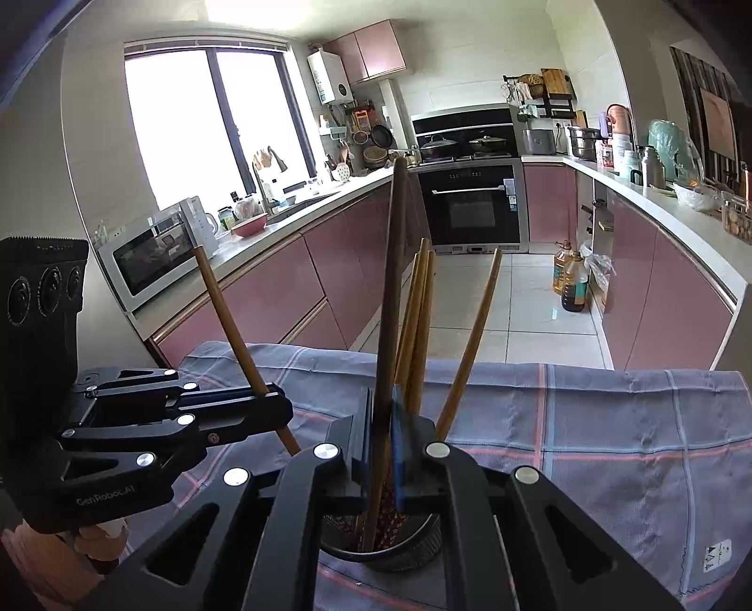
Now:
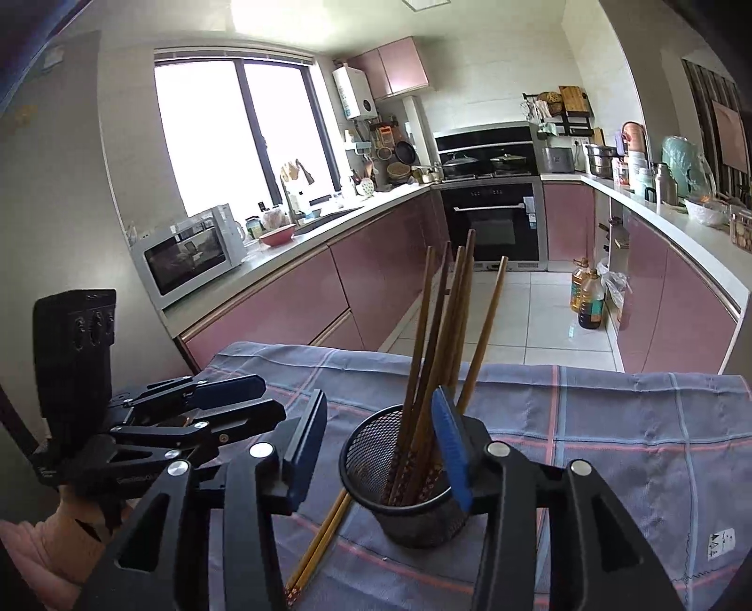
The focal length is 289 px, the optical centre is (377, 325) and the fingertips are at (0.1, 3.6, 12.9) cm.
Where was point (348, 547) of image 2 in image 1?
[321, 571]
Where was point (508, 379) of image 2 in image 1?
[491, 381]
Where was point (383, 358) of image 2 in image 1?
[353, 358]
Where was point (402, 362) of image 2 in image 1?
[371, 362]
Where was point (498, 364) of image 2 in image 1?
[481, 364]
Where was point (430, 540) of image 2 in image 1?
[405, 567]
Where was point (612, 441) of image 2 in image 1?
[605, 451]
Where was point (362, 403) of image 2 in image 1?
[329, 409]
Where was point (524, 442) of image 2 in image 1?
[508, 454]
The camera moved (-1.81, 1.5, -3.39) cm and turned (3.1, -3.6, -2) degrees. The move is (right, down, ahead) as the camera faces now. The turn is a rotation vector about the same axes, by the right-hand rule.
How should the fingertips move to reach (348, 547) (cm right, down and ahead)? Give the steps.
Same point in image 1: (321, 571)
Lens distortion: too large to triangulate
Estimated depth ≈ 19.4 cm
Right of the camera ≈ -2.5 cm
Down from the camera ≈ 19.1 cm
Offset = (right, down, depth) - fingertips = (-2.5, 19.1, 19.4) - (0.1, 3.6, 12.9) = (-2.6, 15.5, 6.5) cm
If I closed now, would that point be between the fingertips? no
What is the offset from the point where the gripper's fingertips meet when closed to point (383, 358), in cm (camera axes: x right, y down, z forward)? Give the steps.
Same point in image 1: (353, 358)
Lens distortion: small
Without the rotation = (353, 358) rotated by (-3.1, 3.6, 2) degrees = (370, 373)
Parallax in y = 373 - 358 = 15 px
Pixels from centre = 373 - 325 = 48 px
Depth = (focal length * move down - pixels from centre * move ahead) / parallax = (289 * 1.5 - 48 * (-3.39)) / 15 = (433.5 - (-162.72)) / 15 = 596.22 / 15 = 39.7 cm
Right of the camera = (x - centre x) * depth / focal length = (383 - 377) * 39.7 / 289 = 0.8 cm
Down from the camera = (y - centre y) * depth / focal length = (358 - 325) * 39.7 / 289 = 4.5 cm
Offset = (right, down, depth) - fingertips = (0.8, 4.5, 39.7) - (0.1, 3.6, 12.9) = (0.7, 0.9, 26.8) cm
If I closed now, would that point be between the fingertips? no
